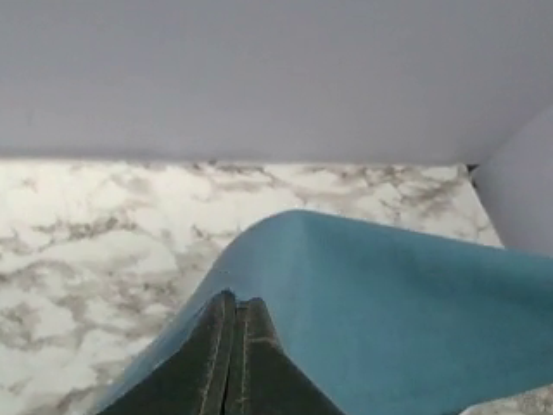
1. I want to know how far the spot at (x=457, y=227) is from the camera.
914 millimeters.
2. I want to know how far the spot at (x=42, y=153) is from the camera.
663 millimeters.
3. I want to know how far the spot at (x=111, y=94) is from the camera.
624 millimeters.
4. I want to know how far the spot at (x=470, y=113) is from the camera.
879 millimeters.
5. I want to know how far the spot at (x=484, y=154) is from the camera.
1007 millimeters.
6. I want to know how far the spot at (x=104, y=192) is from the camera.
679 millimeters.
